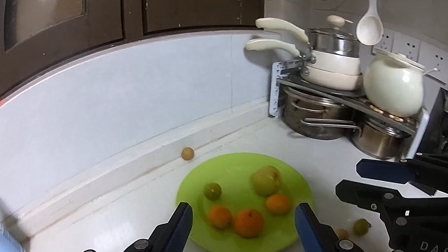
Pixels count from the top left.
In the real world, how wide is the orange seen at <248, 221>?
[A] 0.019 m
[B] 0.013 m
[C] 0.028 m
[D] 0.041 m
D

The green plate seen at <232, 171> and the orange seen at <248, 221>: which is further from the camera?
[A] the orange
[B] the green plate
B

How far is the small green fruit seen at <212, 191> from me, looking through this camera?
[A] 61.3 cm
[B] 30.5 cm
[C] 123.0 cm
B

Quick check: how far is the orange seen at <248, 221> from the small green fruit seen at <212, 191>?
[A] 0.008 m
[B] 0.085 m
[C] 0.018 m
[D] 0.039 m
B

